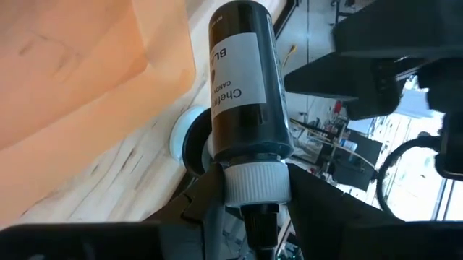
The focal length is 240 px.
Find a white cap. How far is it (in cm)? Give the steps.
Location: (256, 180)
Edge pixels: (255, 162), (258, 203)
Size in pixels = sqrt((258 - 255)^2 + (203 - 162)^2) = 41 px
Real size: about 1.5 cm
Distance = focal length * real size / size in pixels = 240 * 1.5 / 41 = 8.8 cm
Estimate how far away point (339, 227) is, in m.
0.06
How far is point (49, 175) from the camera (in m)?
0.18
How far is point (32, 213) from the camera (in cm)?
23.4
